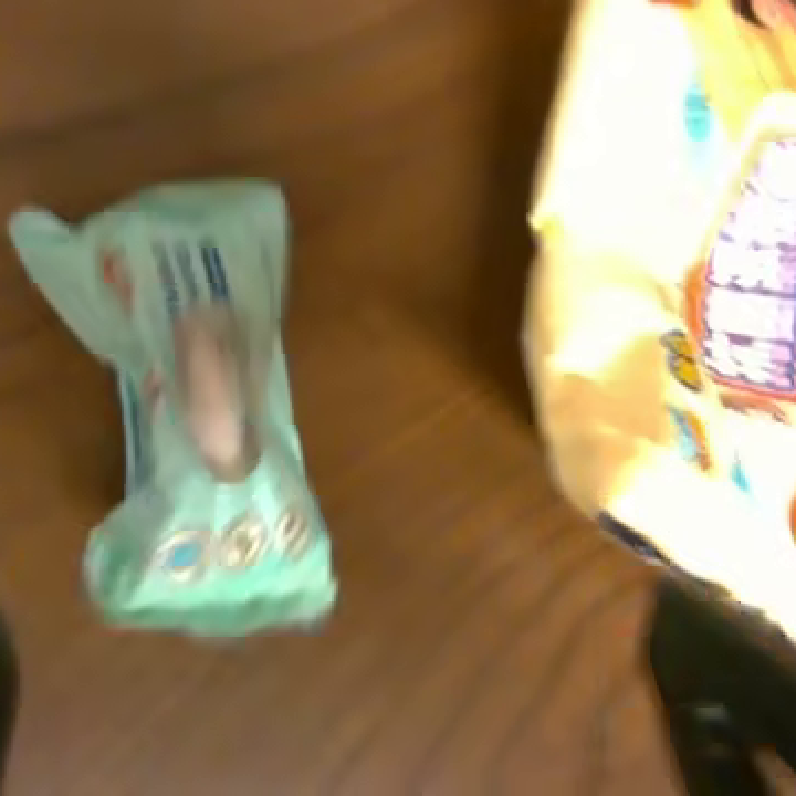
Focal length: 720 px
Prompt: In standard image coordinates, is the x value of the mint-green packet at <202, 421> less than half the image width?
Response: yes

Prompt: Of the two upright gridlines in a rule-of-thirds overlay, which one, right or left, is closer to the mint-green packet at <202, 421>?
Response: left

Prompt: A puck slides from the yellow snack bag at <726, 332> horizontally toward the right border of the image. Will it go over the image's central vertical line?
Response: no

